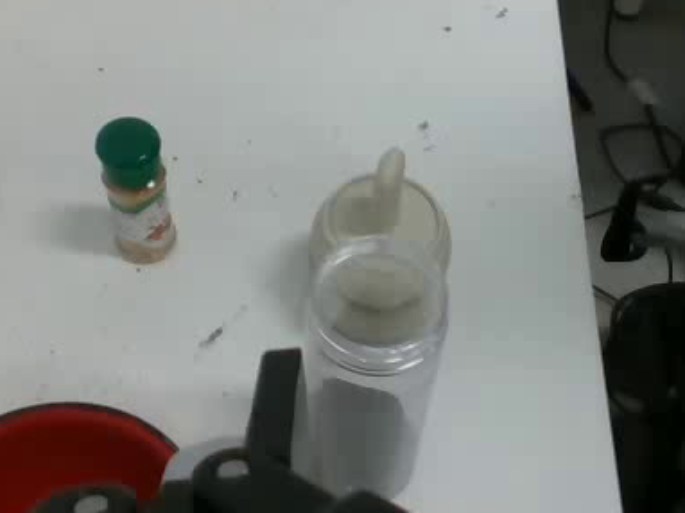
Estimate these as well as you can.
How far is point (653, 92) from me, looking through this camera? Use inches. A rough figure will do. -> 60 inches
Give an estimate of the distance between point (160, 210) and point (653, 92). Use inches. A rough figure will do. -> 41 inches
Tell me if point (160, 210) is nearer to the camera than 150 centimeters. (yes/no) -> yes
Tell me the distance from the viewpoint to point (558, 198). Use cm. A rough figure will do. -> 73 centimeters
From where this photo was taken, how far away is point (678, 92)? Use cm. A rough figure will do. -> 152 centimeters
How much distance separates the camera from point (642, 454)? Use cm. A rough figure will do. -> 107 centimeters
